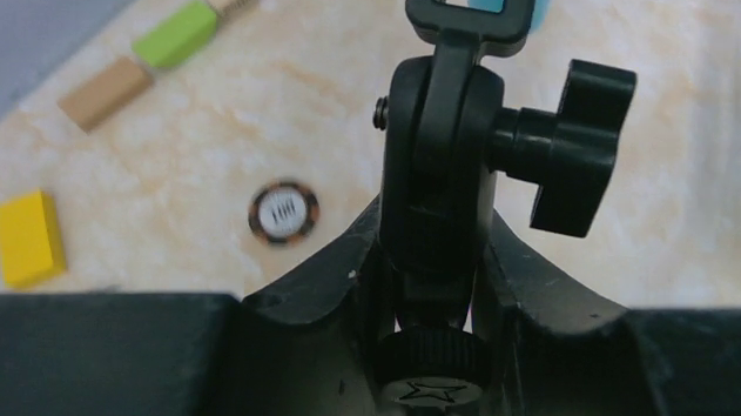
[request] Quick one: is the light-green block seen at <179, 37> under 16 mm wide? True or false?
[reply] false
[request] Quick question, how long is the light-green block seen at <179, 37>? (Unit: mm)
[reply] My estimate is 56 mm.
